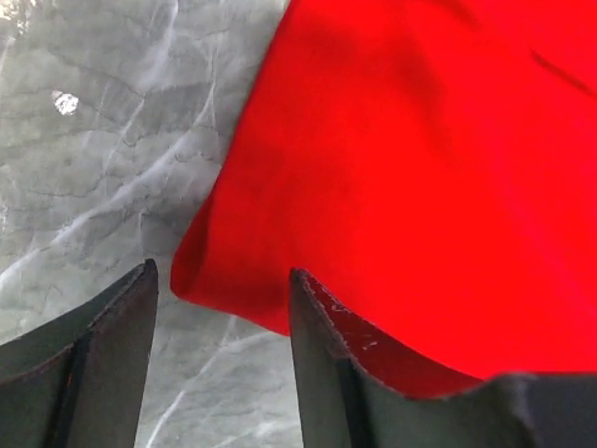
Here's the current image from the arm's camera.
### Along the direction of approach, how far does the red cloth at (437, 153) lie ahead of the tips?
5.0 centimeters.

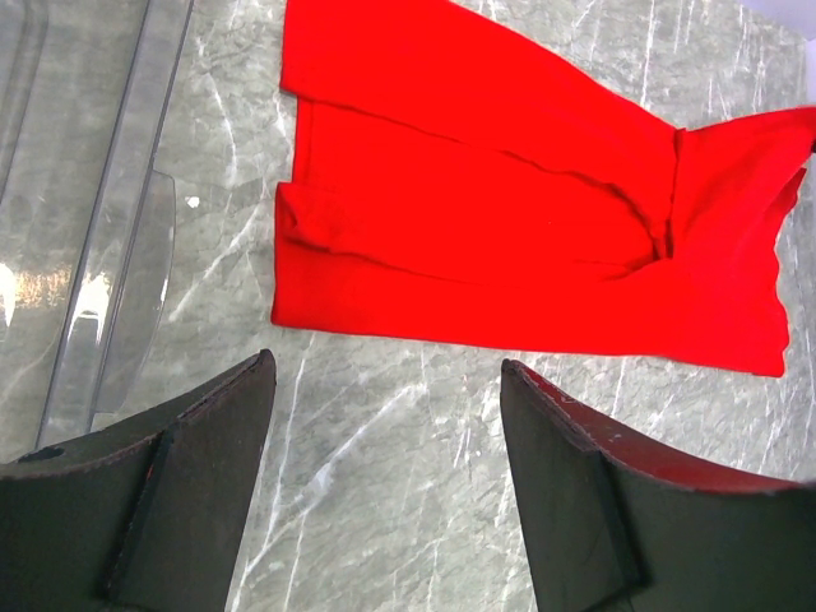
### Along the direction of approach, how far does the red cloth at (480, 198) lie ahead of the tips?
21.9 centimeters.

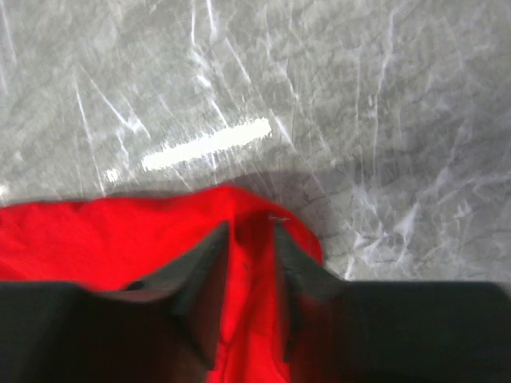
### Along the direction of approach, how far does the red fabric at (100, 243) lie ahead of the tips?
3.3 centimeters.

